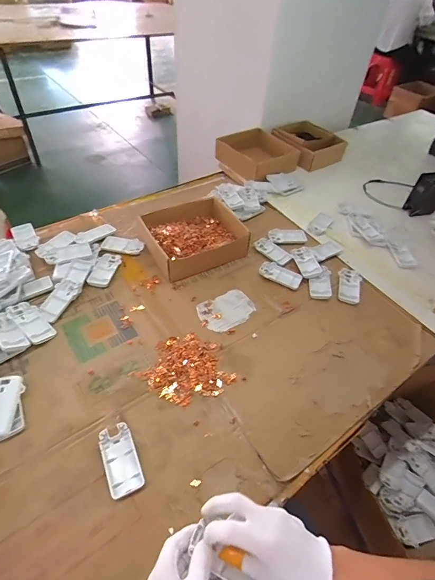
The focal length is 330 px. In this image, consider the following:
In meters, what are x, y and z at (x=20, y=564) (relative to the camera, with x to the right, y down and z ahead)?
(-0.239, 0.334, 0.418)

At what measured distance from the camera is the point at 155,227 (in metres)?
0.780

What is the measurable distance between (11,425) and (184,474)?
0.264m

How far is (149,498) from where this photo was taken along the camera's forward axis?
471 millimetres

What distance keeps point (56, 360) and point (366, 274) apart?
66.2 cm

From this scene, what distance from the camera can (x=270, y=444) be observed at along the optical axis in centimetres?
52.1

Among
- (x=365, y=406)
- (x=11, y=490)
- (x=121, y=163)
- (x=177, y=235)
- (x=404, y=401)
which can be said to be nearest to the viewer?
(x=11, y=490)

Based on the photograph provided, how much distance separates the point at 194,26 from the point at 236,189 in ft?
2.476

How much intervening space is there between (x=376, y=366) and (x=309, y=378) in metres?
0.136

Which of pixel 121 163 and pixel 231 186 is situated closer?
pixel 231 186

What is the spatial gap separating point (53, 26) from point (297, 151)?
1.816 metres

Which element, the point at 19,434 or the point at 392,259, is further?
the point at 392,259

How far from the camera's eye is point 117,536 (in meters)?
0.440

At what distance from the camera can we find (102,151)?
2.282 metres

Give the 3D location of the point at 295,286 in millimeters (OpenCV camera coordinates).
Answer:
(168, -8, 717)

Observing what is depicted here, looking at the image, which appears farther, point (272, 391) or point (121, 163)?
point (121, 163)

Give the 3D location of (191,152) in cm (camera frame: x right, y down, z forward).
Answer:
(-11.5, -61.2, 146.7)

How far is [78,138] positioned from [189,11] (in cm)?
152.5

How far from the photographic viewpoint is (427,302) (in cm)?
70.9

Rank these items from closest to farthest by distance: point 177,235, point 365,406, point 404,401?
point 365,406 < point 177,235 < point 404,401

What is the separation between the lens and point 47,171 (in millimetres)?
2248

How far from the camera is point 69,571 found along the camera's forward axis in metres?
0.414

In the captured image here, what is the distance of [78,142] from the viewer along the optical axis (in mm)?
2406
